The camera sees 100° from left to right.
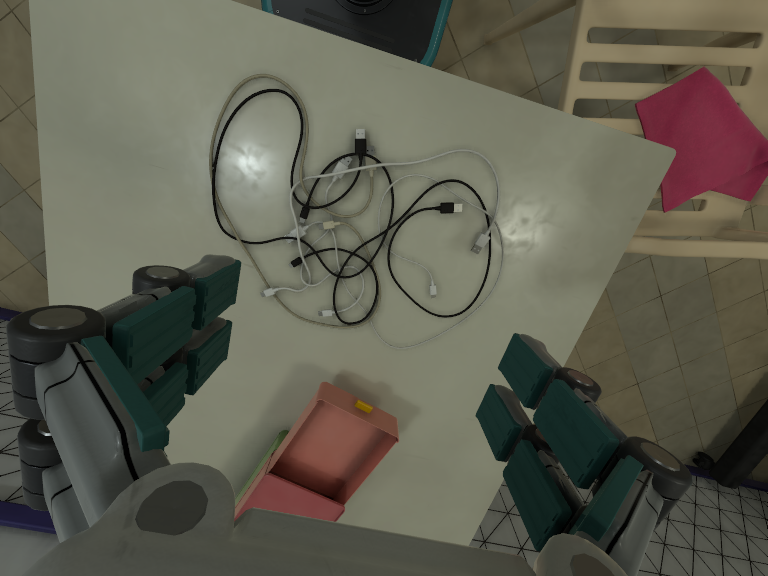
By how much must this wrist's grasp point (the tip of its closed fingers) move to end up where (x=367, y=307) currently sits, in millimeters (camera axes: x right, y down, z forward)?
(-20, 6, 378)

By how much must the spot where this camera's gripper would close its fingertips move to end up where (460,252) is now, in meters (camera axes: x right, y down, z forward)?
(0.123, -0.080, 0.350)

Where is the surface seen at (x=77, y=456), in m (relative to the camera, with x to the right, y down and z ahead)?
(-0.048, 0.026, 0.051)

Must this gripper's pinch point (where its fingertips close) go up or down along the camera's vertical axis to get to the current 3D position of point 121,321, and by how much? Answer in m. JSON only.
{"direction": "up", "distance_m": 0.018}

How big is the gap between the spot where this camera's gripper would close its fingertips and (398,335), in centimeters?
40.0

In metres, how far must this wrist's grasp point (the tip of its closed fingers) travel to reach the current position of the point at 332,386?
0.392

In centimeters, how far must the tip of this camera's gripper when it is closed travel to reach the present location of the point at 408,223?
35.8

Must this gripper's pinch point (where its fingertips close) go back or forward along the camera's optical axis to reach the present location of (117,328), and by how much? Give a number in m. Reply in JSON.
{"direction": "back", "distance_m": 0.073}

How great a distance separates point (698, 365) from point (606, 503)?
1928mm

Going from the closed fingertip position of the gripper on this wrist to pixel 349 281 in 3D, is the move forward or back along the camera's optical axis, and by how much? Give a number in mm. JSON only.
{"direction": "forward", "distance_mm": 362}

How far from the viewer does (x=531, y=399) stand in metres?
0.124

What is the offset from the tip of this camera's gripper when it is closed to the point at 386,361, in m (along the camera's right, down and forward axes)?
(0.011, 0.101, 0.412)

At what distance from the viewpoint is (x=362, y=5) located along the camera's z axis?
2.638 ft

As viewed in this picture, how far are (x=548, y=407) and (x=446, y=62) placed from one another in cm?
119.6

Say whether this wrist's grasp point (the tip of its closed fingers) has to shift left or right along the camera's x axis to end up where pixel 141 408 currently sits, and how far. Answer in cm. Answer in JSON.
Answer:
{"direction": "left", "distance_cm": 3.5}

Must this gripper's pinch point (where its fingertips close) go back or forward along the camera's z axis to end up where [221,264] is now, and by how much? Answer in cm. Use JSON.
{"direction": "back", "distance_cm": 2.6}

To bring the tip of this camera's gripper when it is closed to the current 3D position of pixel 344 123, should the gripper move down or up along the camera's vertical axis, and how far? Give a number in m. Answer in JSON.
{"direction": "up", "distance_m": 0.246}

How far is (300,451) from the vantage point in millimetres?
556

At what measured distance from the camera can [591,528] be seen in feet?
0.206

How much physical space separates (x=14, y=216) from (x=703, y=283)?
2610 mm
